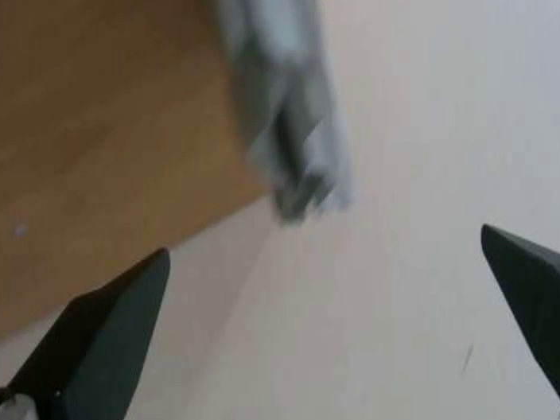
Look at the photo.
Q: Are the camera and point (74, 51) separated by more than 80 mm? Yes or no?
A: Yes.
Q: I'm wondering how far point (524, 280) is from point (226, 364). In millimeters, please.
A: 302
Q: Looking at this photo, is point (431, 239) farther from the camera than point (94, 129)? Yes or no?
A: Yes.
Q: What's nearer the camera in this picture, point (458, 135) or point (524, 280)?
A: point (524, 280)
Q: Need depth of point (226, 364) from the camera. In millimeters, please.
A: 364
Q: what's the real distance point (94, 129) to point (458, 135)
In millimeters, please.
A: 308
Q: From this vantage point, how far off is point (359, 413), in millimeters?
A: 341
